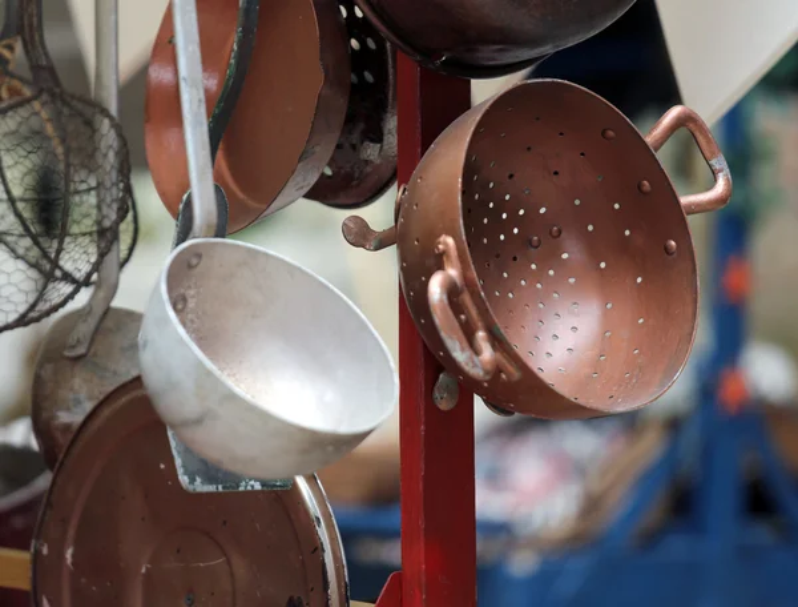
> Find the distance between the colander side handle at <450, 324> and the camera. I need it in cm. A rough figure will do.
104 cm.
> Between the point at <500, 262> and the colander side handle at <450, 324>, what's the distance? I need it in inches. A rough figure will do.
8 in.
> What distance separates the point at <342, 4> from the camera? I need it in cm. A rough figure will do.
137 cm.
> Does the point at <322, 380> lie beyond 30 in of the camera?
Yes.
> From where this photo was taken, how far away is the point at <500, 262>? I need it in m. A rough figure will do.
1.22 m.
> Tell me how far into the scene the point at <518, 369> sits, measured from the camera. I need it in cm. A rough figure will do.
108 cm.
